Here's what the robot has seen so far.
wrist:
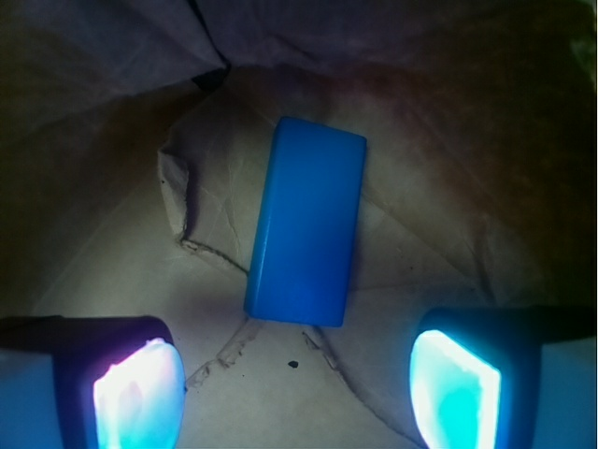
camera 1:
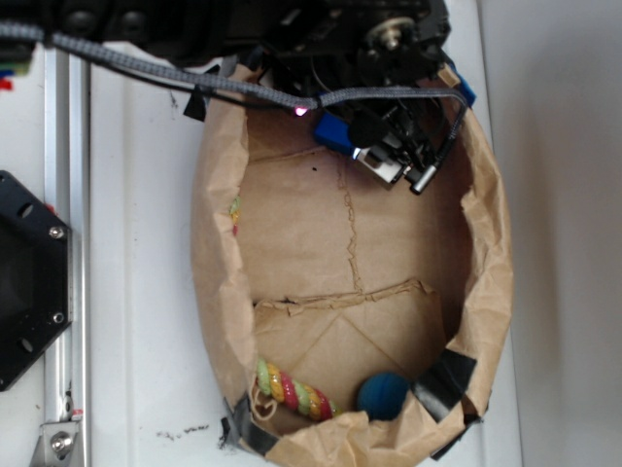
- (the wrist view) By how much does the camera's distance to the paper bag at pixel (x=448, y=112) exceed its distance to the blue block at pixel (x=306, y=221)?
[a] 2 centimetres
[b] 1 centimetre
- [a]
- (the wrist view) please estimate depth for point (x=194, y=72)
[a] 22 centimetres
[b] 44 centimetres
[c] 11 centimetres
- [c]
